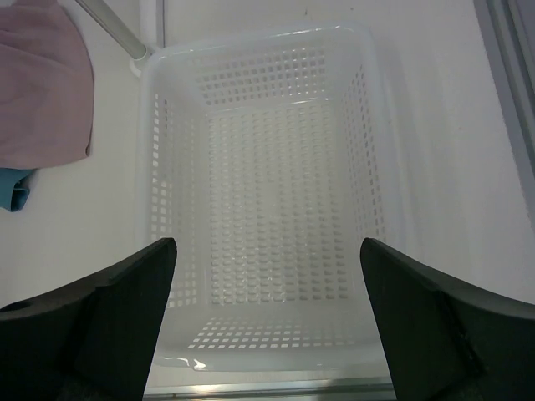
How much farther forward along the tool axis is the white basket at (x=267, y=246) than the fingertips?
0.145 m forward.
